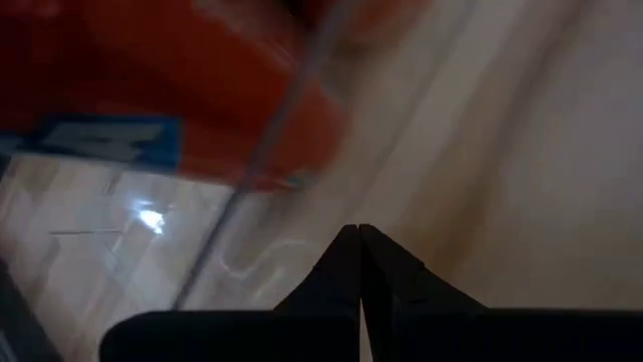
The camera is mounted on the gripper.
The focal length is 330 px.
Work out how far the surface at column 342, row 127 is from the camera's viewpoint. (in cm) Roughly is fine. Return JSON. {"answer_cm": 15}
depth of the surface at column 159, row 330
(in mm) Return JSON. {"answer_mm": 35}
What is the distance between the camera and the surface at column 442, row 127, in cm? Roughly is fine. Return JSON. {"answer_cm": 13}
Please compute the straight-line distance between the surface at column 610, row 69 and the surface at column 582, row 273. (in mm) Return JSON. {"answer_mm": 69}
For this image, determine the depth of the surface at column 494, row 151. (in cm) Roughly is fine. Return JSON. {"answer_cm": 12}
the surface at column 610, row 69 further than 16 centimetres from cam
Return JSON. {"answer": false}
